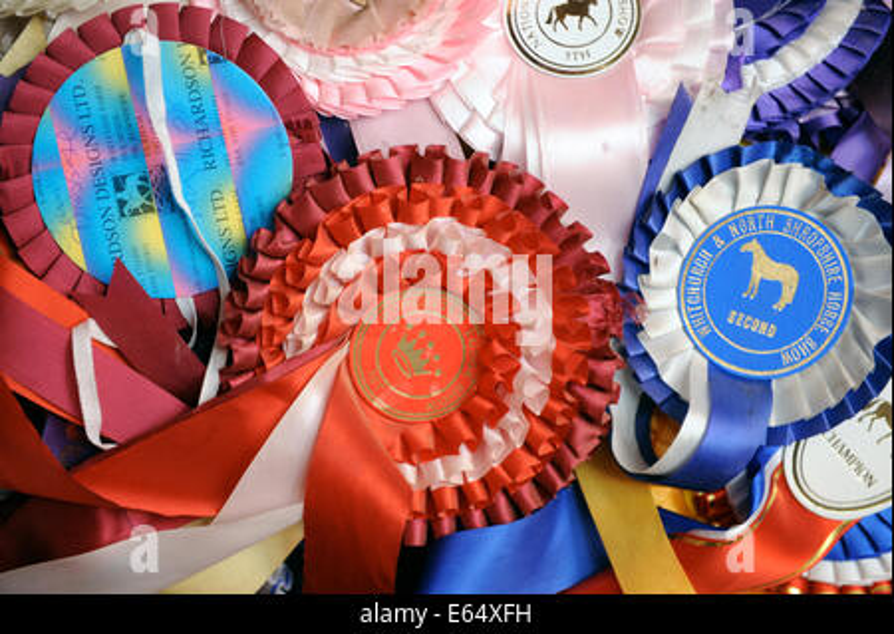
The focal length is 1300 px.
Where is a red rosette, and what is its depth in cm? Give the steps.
Pixel: (497, 354)
Edge pixels: (295, 191), (593, 450)
Size in the image = √((593 - 295)² + (450 - 191)²) = 395 px
Physical size ≈ 14.3 cm
Distance from the camera = focal length × physical size / size in the image = 1300 × 14.3 / 395 = 47.1 cm
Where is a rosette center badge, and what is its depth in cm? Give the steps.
Pixel: (765, 293)
Edge pixels: (688, 334), (841, 249)
Size in the image = √((841 - 688)² + (334 - 249)²) = 175 px
Physical size ≈ 6.8 cm
Distance from the camera = focal length × physical size / size in the image = 1300 × 6.8 / 175 = 50.5 cm
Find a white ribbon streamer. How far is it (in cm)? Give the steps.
Pixel: (177, 187)
Edge pixels: (146, 8), (217, 390)
Size in the image = √((217 - 146)² + (390 - 8)²) = 389 px
Physical size ≈ 14.0 cm
Distance from the camera = focal length × physical size / size in the image = 1300 × 14.0 / 389 = 46.8 cm
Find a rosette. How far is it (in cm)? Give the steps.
Pixel: (436, 374)
Edge pixels: (316, 183), (555, 493)
Size in the image = √((555 - 316)² + (493 - 183)²) = 391 px
Physical size ≈ 14.3 cm
Distance from the camera = focal length × physical size / size in the image = 1300 × 14.3 / 391 = 47.5 cm
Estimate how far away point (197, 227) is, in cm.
46.3
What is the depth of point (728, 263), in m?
0.500
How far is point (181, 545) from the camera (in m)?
0.464
